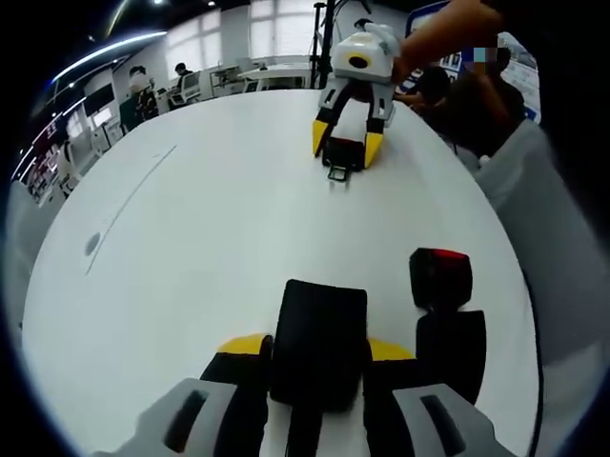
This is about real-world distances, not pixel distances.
Straight-line distance, the spot at pixel x=302, y=250 to the spot at pixel x=215, y=308: 8.5cm.
The straight-line distance between the spot at pixel x=211, y=132 and the spot at pixel x=384, y=262 is 38.6cm.
The spot at pixel x=384, y=262 is at a depth of 16.5cm.
Looking through the camera, the spot at pixel x=211, y=132 is about 32.0cm away.
distance from the spot at pixel x=199, y=152 to the spot at pixel x=265, y=242 is roughly 22.7cm
From the lens, the spot at pixel x=199, y=152 is about 26.8cm away.
The distance between the lens and the spot at pixel x=302, y=250 is 16.7cm.
The estimated depth of the spot at pixel x=167, y=194 from the camera is 20.6cm.
